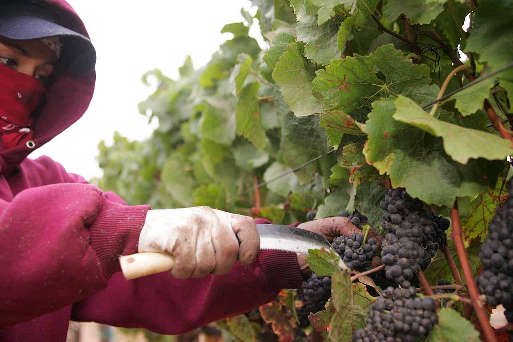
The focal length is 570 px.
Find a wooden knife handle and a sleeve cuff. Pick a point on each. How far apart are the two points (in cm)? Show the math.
Wooden knife handle: pixel (145, 264), depth ~ 56.1 cm
Sleeve cuff: pixel (116, 233), depth ~ 59.2 cm
Gap across the image ~ 4.6 cm
Depth gap = 59.2 - 56.1 = 3.1 cm
Distance = sqrt(gap across the image**2 + depth gap**2) = sqrt(4.6**2 + 3.1**2) = 5.5 cm
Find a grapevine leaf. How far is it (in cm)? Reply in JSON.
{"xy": [423, 160], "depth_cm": 56.7}
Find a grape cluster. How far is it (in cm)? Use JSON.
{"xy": [402, 259], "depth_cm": 54.8}
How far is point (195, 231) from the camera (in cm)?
58.9
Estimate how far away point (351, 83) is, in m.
0.598
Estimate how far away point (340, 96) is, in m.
0.602
